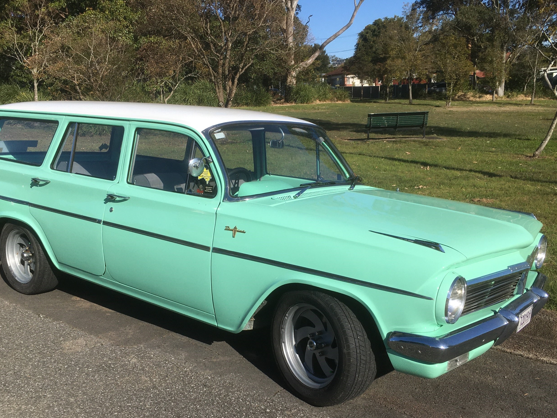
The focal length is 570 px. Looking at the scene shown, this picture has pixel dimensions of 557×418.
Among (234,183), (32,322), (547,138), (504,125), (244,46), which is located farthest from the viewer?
(504,125)

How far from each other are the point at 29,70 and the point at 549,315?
86.3ft

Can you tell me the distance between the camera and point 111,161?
426 cm

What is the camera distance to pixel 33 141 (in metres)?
4.93

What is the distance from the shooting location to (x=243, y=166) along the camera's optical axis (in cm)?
413

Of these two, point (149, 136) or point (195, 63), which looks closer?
point (149, 136)

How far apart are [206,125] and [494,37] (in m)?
55.7

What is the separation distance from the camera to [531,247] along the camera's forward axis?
360 centimetres

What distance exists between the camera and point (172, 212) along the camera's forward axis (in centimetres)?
374

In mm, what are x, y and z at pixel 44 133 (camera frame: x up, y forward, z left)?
(632, 4761, 1968)

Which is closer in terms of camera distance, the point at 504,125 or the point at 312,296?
the point at 312,296

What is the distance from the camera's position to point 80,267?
4.38 m

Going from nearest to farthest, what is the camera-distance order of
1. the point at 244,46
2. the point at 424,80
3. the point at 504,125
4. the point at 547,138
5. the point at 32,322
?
1. the point at 32,322
2. the point at 547,138
3. the point at 244,46
4. the point at 504,125
5. the point at 424,80

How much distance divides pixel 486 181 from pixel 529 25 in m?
5.29

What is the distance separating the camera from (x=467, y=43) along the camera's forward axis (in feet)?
187

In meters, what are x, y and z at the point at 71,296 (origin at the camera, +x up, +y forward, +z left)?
(-0.78, 5.07, 1.85)

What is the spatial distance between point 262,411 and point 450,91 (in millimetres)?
41484

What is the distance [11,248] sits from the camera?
5.03 meters

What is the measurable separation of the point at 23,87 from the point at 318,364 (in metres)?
31.9

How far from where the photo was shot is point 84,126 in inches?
176

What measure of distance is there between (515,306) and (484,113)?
30045 millimetres

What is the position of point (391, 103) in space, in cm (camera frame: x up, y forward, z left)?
(840, 4632, -905)

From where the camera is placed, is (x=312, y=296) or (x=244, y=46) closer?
(x=312, y=296)
